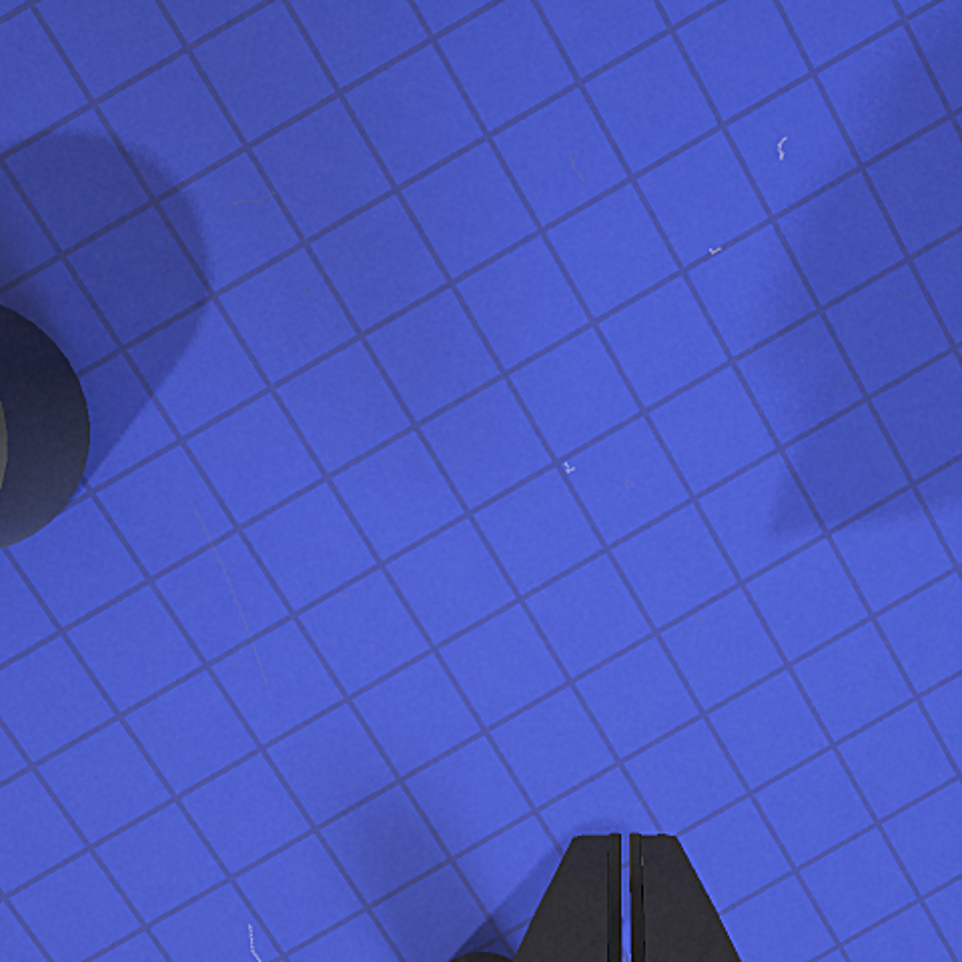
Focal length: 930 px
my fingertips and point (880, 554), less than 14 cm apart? yes
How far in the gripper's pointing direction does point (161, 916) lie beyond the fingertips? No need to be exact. approx. 2 cm
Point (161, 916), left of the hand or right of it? left
